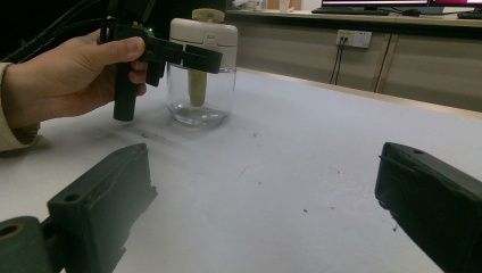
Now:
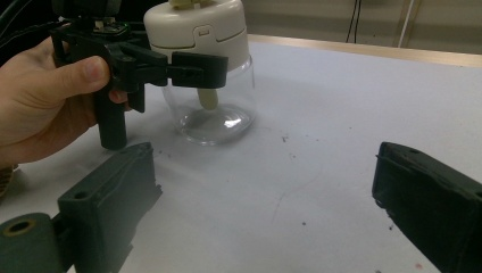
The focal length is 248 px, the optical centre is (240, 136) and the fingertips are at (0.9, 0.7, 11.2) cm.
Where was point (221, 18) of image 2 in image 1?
[223, 32]
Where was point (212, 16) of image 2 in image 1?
[218, 29]
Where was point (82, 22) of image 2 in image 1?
[124, 20]
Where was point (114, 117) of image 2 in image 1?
[128, 96]
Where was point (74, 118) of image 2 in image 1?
[102, 89]
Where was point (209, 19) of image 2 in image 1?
[216, 30]
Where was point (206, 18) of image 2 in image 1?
[214, 29]
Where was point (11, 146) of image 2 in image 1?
[58, 97]
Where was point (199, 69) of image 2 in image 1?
[203, 56]
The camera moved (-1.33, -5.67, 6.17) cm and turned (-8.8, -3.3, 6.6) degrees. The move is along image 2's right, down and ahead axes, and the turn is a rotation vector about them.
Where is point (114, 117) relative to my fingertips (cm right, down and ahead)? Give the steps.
In image 1: (128, 96)
Lens distortion: small
Without the rotation = (128, 96) rotated by (8.8, 3.3, -6.6) degrees = (135, 70)
Shift in y = 70 - 117 = -47 px
Pixels from centre = 70 - 136 = -66 px
Depth = (focal length · move down - pixels from centre · move ahead) / shift = (248 · (-5.67) - (-66) · 6.17) / (-47) = (-1406.16 - (-407.22)) / (-47) = -998.94 / (-47) = 21.3 cm
Right of the camera = (x - centre x) · depth / focal length = (114 - 240) · 21.3 / 248 = -10.8 cm
Down from the camera = (y - centre y) · depth / focal length = (117 - 136) · 21.3 / 248 = -1.6 cm
From the fingertips = (right, down, depth) - fingertips = (-10.8, -1.6, 21.3) - (0.9, 0.7, 11.2) = (-11.7, -2.3, 10.1) cm
Would closing now pinch that exact spot? no
